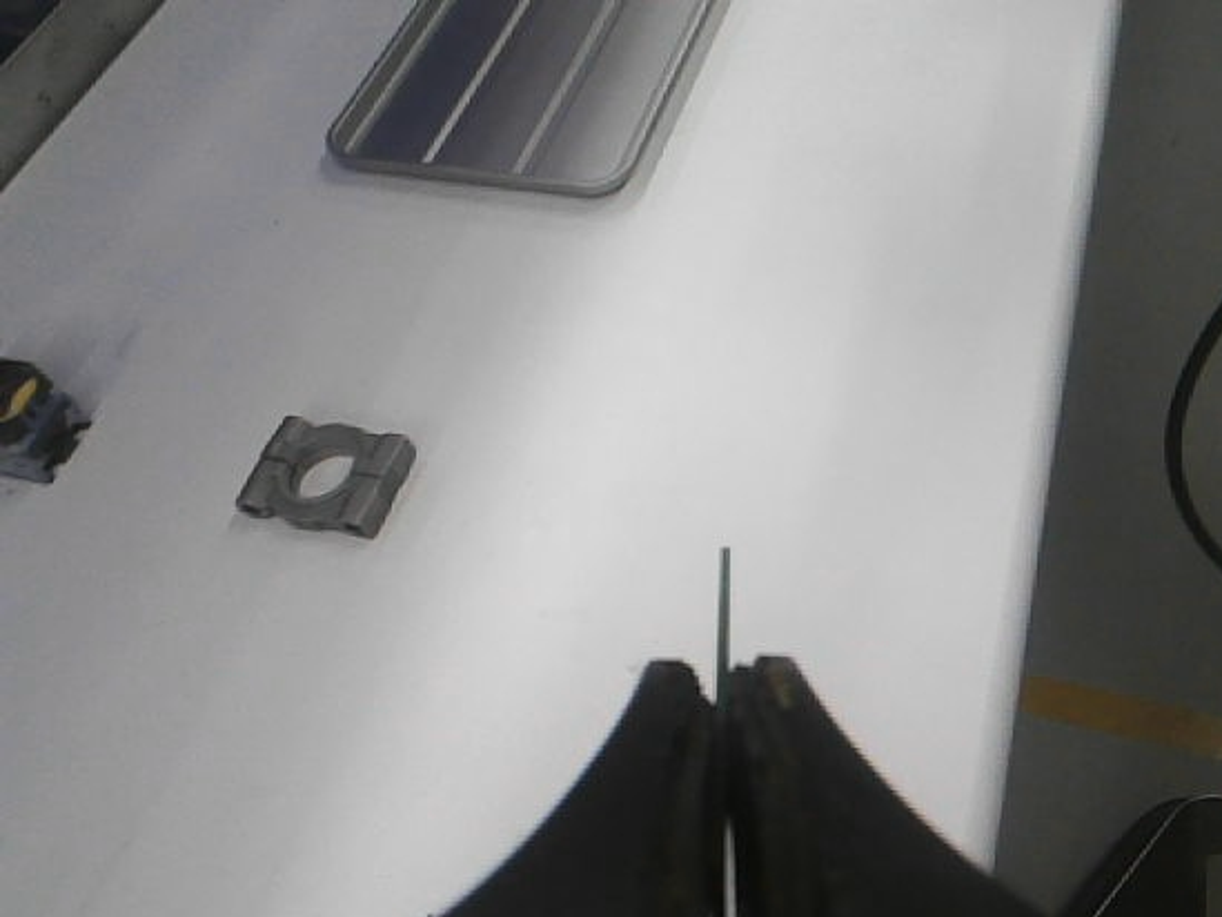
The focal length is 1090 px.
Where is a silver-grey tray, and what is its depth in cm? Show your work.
Position in the image: (526, 94)
Opposite edges: (352, 97), (666, 97)
Apparent size = 666 - 352 = 314 px
Physical size ≈ 14.4 cm
Depth = focal length · physical size / apparent size = 1090 · 14.4 / 314 = 50.0 cm
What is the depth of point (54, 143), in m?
0.511
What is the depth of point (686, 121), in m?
0.474
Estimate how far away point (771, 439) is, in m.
0.379
